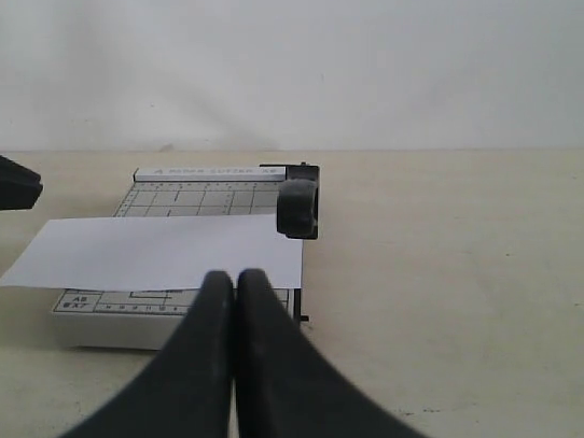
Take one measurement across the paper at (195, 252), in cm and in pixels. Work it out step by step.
Actual size ~ 24.0 cm
Opposite edges: (21, 256), (301, 250)
Size in the image = sqrt((301 - 21)**2 + (256 - 250)**2) = 280 px
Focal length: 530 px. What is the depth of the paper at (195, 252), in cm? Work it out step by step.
Depth = focal length * actual size / size in the image = 530 * 24.0 / 280 = 45.4 cm
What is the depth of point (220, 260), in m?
0.432
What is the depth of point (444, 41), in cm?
61.8
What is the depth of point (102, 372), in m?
0.388
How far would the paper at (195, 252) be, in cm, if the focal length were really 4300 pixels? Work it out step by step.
Depth = focal length * actual size / size in the image = 4300 * 24.0 / 280 = 368.6 cm
